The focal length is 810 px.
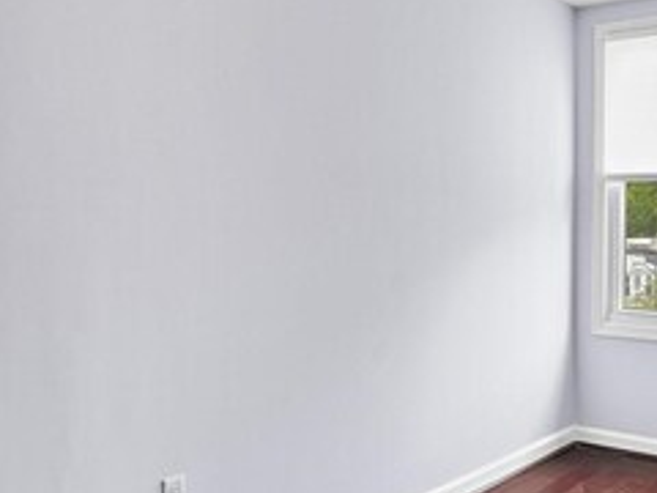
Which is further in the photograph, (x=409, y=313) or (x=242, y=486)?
(x=409, y=313)

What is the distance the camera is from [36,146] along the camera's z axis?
6.95 ft

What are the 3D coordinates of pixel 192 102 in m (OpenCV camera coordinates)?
(-0.42, -0.45, 2.51)

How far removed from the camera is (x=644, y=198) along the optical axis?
463 centimetres

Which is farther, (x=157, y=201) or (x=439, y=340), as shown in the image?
(x=439, y=340)

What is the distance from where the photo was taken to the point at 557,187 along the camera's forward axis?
4.57 m

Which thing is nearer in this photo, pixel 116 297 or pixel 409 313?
pixel 116 297

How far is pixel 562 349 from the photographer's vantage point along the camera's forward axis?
463 centimetres

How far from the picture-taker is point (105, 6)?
7.42 ft

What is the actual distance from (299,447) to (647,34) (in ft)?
10.3

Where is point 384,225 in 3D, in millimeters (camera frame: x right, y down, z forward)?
(228, -88, 3306)

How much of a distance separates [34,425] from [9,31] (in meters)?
1.02

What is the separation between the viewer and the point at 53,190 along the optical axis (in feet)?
7.08

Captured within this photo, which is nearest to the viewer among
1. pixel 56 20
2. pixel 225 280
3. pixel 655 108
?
pixel 56 20

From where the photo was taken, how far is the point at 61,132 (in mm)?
2171

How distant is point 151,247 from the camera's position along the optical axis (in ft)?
7.89

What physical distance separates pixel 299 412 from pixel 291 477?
0.75 feet

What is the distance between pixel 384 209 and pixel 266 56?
0.87m

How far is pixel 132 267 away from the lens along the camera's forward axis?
236cm

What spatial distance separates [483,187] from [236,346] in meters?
1.75

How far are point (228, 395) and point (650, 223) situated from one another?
2.99 meters

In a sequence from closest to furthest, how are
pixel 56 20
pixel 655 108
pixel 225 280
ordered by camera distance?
1. pixel 56 20
2. pixel 225 280
3. pixel 655 108

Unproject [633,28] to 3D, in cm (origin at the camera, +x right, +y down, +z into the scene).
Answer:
(172, -124, 454)
